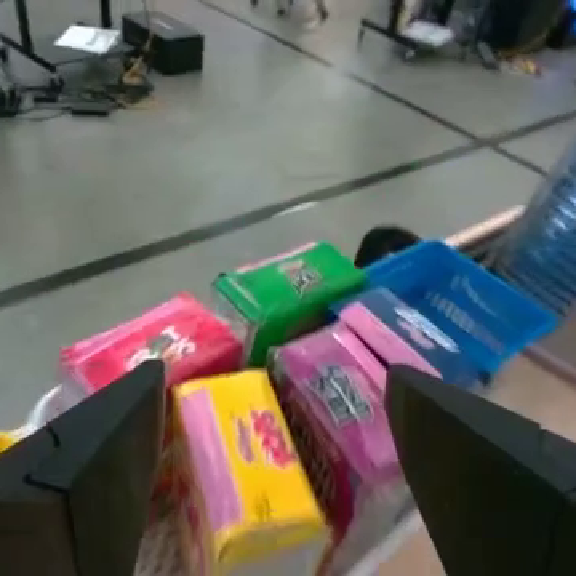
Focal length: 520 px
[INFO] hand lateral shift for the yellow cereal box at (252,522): left 0.3 cm
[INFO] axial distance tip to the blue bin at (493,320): 26.8 cm
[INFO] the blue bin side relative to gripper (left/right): right
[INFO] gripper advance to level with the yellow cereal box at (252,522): 2.9 cm
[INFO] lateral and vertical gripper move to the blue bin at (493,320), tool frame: right 19.0 cm / down 9.9 cm
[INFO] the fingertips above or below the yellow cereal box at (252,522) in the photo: above
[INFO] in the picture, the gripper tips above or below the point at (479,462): above
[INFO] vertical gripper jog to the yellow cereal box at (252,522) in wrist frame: down 6.6 cm
